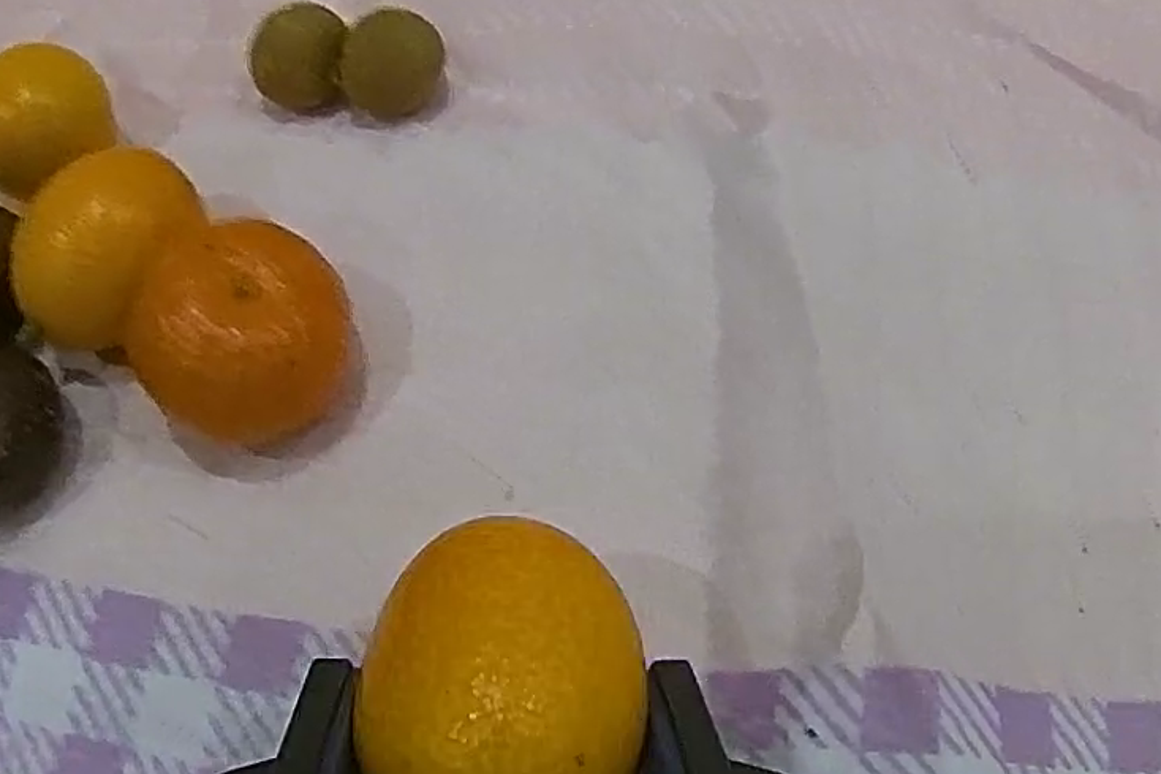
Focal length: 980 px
breadth of the tangerine at [244, 326] (mm) = 38
closest to lens, the round yellow-orange citrus fruit at [499, 697] or the tangerine at [244, 326] = round yellow-orange citrus fruit
the cloth at [1157, 426] distance from the tangerine at [244, 326] (mm) = 170
